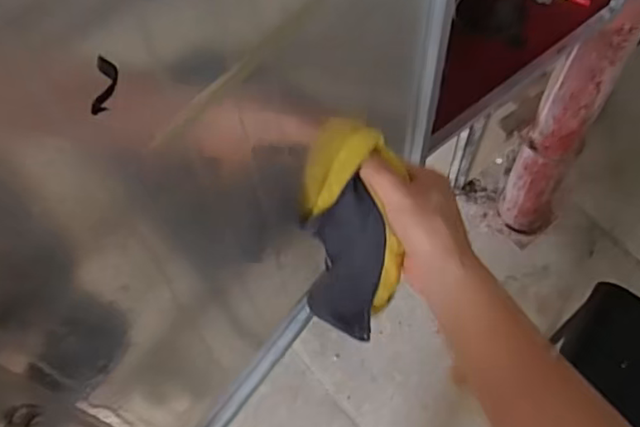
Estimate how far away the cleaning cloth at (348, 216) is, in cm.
47.1
